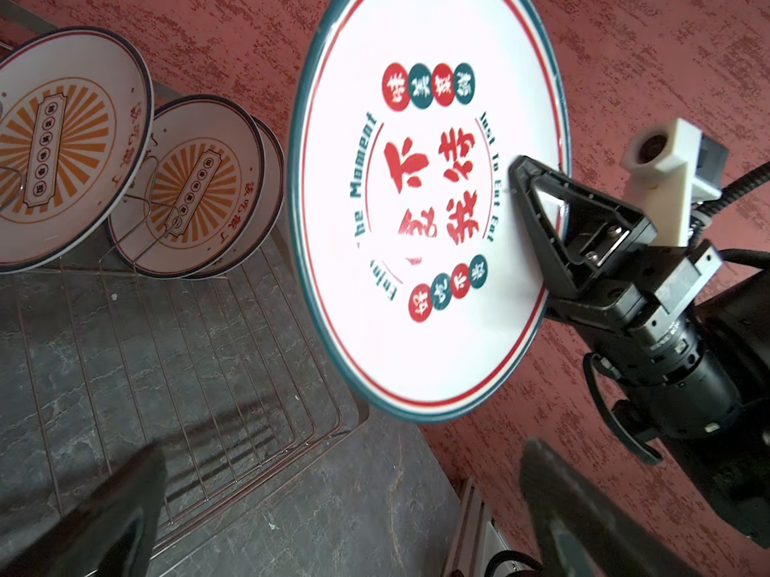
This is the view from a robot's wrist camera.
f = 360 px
[request] How far off are the gripper fingertips from the dish rack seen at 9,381? Answer in cm. Leave out the unit.
[reply] 27.2
[request] Report fingertip-to-cream plate seen at 182,215 range. Answer in cm. Leave out the unit.
[reply] 31.2
